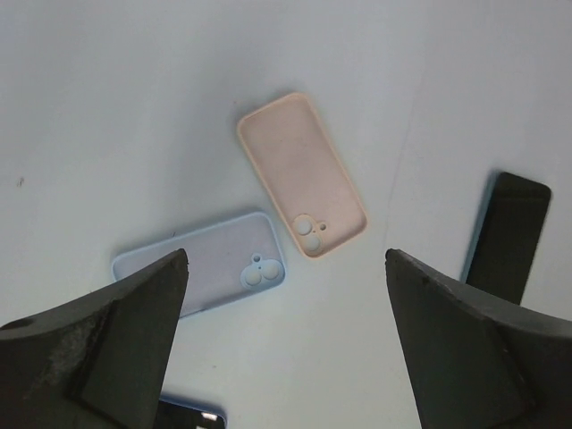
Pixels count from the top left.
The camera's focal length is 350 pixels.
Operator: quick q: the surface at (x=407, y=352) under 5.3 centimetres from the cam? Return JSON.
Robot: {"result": false}
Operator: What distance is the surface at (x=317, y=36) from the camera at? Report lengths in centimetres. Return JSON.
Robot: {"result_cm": 34.2}
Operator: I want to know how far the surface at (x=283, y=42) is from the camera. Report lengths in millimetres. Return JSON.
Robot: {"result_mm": 338}
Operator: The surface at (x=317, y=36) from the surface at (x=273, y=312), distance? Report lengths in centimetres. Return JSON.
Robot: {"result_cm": 27.4}
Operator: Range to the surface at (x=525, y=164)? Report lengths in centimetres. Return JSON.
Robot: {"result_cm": 37.4}
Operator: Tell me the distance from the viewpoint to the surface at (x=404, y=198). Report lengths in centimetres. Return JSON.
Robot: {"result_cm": 35.7}
